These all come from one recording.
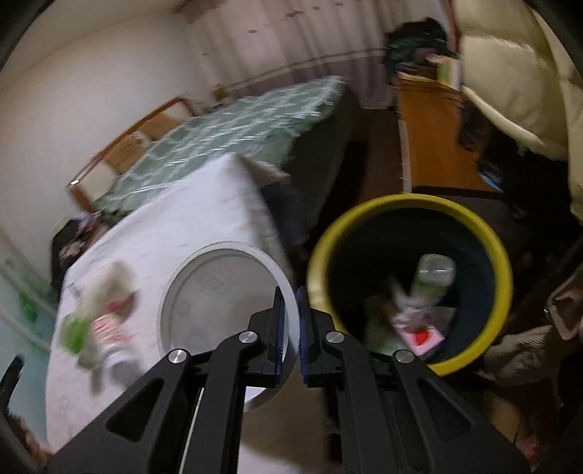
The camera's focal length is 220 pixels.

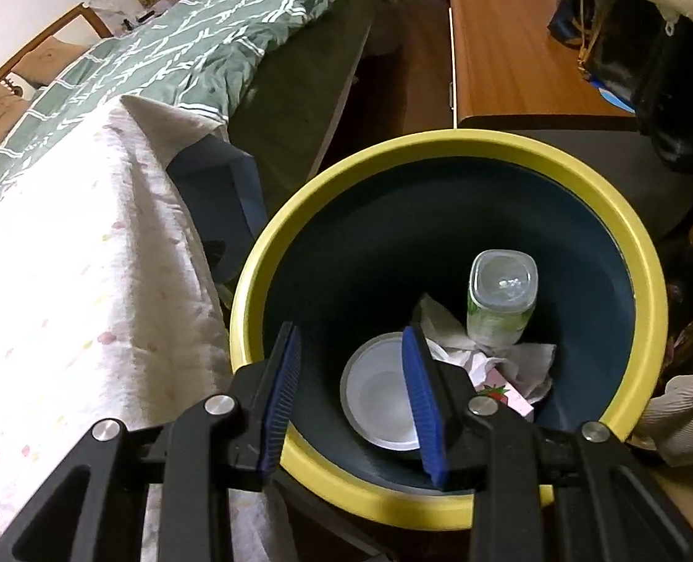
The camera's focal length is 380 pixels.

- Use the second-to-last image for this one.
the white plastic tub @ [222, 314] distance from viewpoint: 0.14 meters
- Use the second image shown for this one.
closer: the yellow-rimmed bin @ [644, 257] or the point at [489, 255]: the yellow-rimmed bin @ [644, 257]
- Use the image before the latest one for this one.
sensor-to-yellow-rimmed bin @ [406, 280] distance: 0.34 meters
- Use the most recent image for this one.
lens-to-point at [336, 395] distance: 0.28 meters
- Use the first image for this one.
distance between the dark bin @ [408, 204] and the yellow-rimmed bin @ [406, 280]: 0.14 meters
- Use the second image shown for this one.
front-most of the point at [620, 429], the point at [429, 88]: the point at [620, 429]
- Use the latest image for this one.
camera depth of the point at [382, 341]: 0.30 meters
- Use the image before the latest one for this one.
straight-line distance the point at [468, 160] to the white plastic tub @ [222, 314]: 0.67 meters
